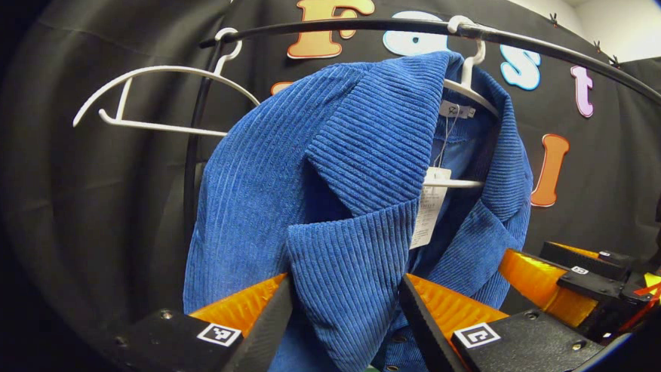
[INFO] depth of the surface at column 470, row 142: 21.7 centimeters
[INFO] the surface at column 493, row 262 / the surface at column 156, row 125 distance: 42.5 centimeters
[INFO] depth reading for the jacket @ column 354, row 201: 12.7 centimeters
[INFO] further back: the surface at column 156, row 125 or the surface at column 284, row 180: the surface at column 156, row 125
[INFO] the jacket @ column 354, row 201 → the surface at column 202, row 66 length: 81.8 centimeters
[INFO] straight-line distance the surface at column 470, row 142 to the surface at column 358, row 35: 60.1 centimeters
[INFO] camera depth of the surface at column 527, row 117: 55.8 centimeters
